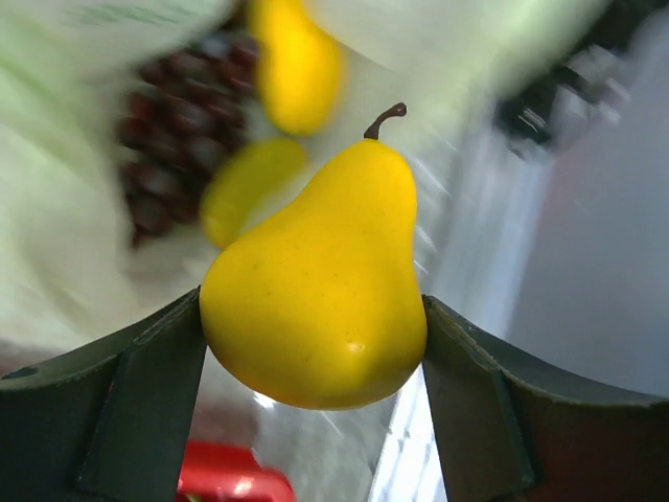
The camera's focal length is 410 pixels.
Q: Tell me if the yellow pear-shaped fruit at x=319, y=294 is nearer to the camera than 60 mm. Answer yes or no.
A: No
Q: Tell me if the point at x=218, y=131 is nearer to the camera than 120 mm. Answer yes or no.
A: No
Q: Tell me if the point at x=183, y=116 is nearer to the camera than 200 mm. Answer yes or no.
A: No
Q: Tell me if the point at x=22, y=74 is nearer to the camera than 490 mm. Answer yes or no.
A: Yes
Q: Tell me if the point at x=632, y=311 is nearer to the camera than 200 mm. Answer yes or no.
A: No
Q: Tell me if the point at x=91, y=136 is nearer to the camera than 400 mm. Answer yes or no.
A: Yes
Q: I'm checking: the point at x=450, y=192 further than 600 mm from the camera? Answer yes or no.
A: No
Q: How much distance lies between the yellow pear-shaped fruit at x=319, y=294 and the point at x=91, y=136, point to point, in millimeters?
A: 249 mm
